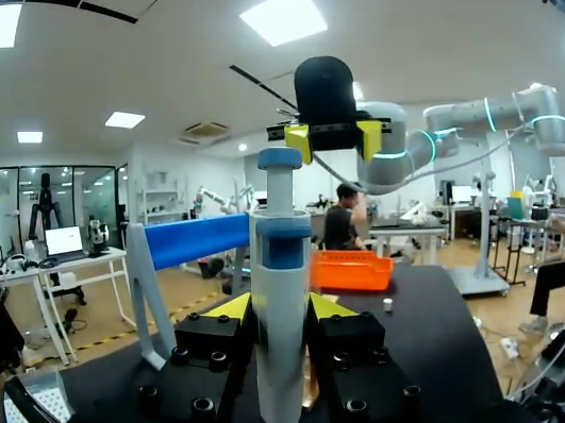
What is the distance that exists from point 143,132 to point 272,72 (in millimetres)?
2904

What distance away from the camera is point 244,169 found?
22.062 ft

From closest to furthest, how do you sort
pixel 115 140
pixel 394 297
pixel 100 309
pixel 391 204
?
pixel 394 297, pixel 100 309, pixel 115 140, pixel 391 204

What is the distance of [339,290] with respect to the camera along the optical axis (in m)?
0.660

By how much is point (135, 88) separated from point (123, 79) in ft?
0.967

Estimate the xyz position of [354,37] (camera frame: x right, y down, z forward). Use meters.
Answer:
(0.740, -1.753, 1.693)

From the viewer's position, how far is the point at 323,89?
213 mm

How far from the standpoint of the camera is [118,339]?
131.0cm

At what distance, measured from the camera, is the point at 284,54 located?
2032mm

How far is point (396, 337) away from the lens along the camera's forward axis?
1.219ft

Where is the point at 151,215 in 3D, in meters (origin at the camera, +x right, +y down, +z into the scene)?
(-2.649, 0.078, 4.041)

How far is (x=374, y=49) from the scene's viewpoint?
1858 mm

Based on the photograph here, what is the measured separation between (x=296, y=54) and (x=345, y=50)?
0.544 meters

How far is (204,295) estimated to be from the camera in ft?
7.975

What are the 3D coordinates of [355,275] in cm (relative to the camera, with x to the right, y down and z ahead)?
(22.4, 19.6, 64.6)

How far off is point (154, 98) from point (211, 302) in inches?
110.21

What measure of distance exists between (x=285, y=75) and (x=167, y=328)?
294.8cm

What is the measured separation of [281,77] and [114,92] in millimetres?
2240

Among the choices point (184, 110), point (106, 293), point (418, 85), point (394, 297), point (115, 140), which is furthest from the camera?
point (115, 140)

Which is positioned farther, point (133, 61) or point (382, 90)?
point (382, 90)

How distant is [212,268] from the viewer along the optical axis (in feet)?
5.764

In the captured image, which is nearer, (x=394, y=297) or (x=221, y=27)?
(x=394, y=297)

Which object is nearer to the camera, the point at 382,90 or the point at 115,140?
the point at 382,90
